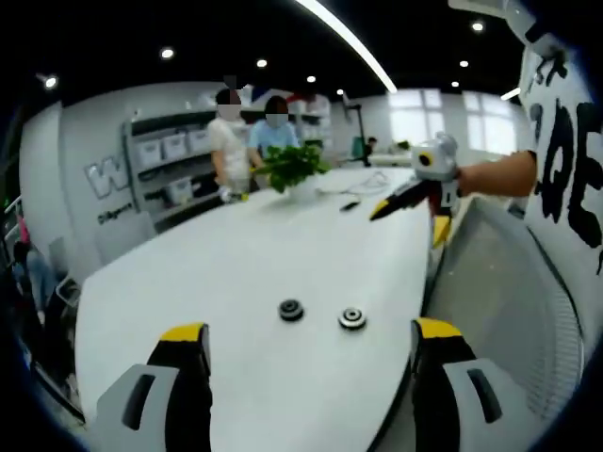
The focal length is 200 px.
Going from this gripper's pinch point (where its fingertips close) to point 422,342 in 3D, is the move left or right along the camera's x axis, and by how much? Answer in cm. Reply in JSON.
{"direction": "right", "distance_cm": 5.4}

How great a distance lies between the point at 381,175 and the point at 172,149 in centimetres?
205.8

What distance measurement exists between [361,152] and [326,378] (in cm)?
217.1

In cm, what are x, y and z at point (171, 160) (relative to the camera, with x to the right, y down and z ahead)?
(-141.8, -74.2, 166.0)

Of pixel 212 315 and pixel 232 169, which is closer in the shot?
pixel 212 315

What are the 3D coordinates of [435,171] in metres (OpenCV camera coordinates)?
(0.208, -0.096, 0.267)

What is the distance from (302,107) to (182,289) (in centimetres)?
389.9

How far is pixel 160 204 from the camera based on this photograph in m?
1.984

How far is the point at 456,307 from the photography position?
220 mm

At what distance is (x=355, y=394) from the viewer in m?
0.179

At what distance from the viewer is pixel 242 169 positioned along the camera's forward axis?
56.58 inches

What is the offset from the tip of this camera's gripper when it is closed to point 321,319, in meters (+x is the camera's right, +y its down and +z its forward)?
(0.020, 0.087, 0.193)

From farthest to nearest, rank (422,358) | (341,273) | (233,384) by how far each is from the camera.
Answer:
1. (341,273)
2. (233,384)
3. (422,358)

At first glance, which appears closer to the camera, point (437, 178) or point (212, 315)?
point (437, 178)

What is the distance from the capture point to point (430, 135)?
12.889 ft

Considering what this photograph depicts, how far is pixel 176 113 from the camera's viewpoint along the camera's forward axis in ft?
5.100

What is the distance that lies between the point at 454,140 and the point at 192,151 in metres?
2.344

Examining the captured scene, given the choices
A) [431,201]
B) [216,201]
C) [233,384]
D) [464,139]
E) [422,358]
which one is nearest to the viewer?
[422,358]

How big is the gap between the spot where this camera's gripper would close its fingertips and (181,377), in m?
0.083

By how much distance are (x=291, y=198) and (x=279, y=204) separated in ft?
0.238

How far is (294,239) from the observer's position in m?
0.610

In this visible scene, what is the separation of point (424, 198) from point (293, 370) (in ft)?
1.167

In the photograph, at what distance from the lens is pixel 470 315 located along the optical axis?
0.175 metres

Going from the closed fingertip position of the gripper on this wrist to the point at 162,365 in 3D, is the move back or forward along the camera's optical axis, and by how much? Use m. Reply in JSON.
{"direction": "back", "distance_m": 0.063}

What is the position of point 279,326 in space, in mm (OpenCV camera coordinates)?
(-46, 158, 305)

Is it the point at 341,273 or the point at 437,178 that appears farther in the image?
the point at 341,273

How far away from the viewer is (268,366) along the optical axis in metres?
0.233
